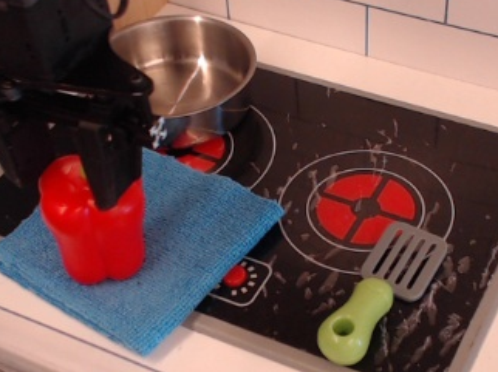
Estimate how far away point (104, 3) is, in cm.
38.6
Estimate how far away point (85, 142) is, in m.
0.377
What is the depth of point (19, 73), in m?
0.370
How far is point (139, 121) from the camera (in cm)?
37.3
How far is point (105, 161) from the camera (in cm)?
38.0
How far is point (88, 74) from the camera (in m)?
0.368
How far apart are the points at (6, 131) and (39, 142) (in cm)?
2.4
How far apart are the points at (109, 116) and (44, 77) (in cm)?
2.8
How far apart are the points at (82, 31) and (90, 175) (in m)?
0.059
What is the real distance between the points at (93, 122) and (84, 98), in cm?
2.3
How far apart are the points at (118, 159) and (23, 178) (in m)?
0.052
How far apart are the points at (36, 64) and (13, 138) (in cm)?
5.8
